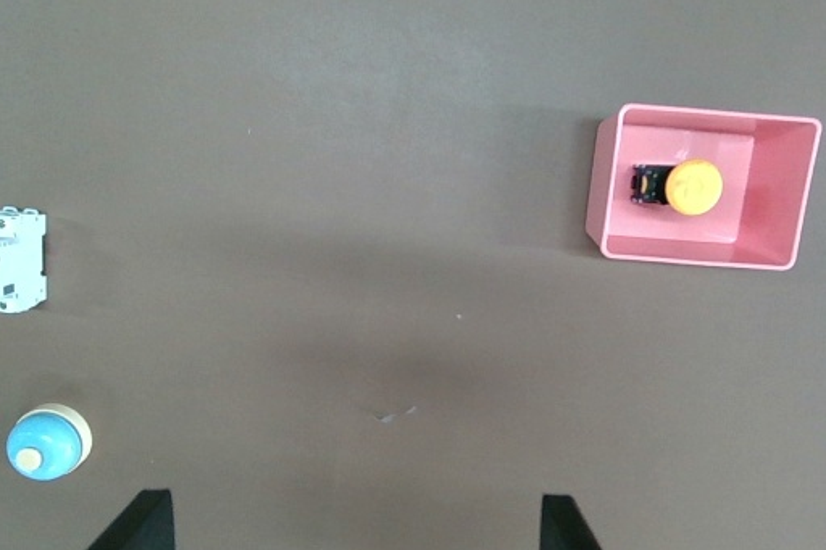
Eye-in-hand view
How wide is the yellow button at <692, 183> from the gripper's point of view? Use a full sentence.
The width across the yellow button at <692, 183> works out to 1.5in.
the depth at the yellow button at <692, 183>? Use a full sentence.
The distance between the lens and the yellow button at <692, 183> is 16.9in.
